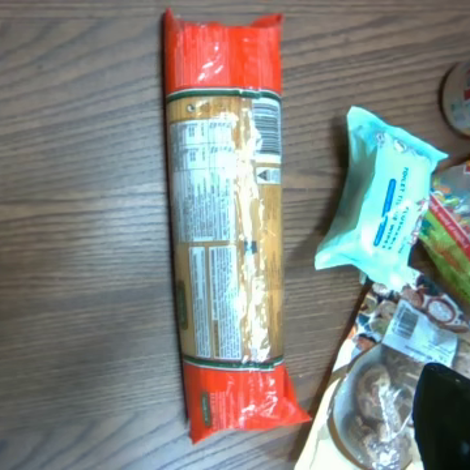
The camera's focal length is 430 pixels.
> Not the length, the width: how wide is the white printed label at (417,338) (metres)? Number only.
0.032
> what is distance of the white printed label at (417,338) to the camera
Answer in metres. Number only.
0.324
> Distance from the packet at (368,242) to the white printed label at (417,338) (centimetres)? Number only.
9.6
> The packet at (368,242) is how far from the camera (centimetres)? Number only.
29.2
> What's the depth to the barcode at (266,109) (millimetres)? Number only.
288
